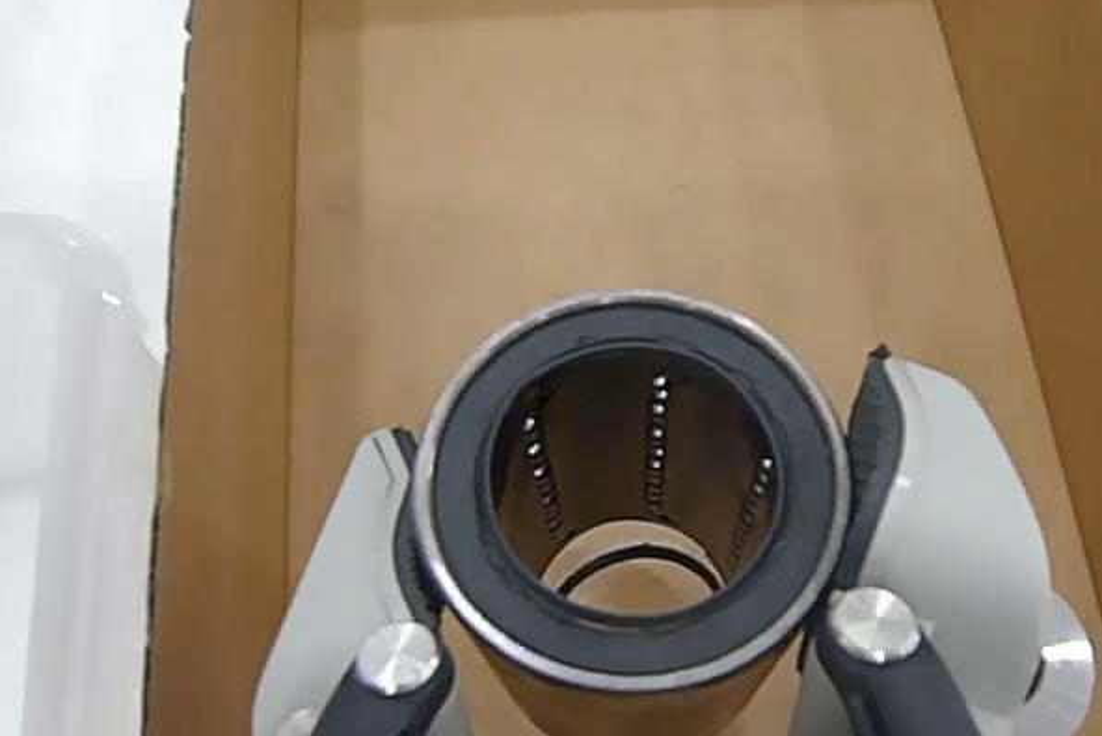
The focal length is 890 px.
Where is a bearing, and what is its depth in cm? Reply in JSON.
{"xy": [631, 645], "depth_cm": 9.9}
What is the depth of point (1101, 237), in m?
0.219
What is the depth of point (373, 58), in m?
0.267
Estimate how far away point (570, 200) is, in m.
0.255
